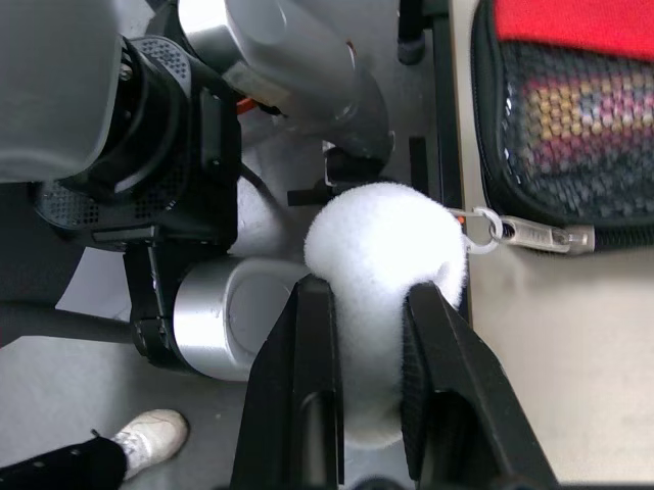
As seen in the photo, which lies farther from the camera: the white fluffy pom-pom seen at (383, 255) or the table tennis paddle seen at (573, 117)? The table tennis paddle lies farther out.
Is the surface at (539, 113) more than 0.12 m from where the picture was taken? Yes.
